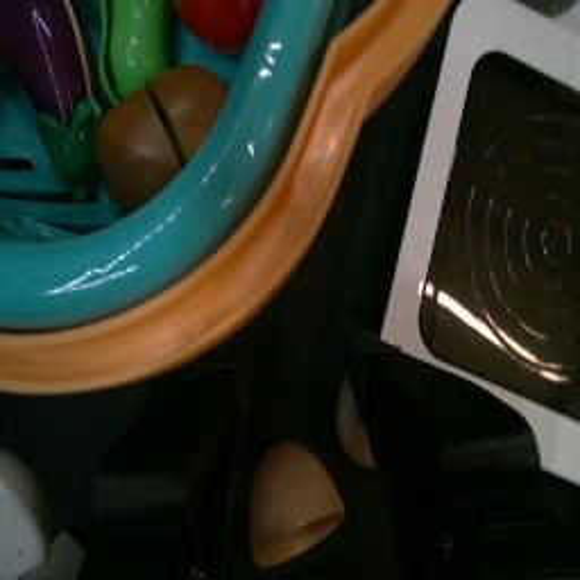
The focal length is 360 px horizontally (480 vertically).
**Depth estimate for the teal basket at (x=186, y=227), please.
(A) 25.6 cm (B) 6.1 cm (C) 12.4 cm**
B

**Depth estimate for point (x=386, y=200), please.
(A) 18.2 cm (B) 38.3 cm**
A

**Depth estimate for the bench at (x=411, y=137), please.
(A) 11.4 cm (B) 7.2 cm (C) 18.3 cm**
C

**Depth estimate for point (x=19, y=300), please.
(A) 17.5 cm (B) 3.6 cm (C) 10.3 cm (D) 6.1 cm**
D

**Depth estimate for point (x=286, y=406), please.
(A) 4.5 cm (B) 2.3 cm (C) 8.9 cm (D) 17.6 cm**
D

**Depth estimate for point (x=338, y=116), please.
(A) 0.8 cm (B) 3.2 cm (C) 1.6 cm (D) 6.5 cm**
D

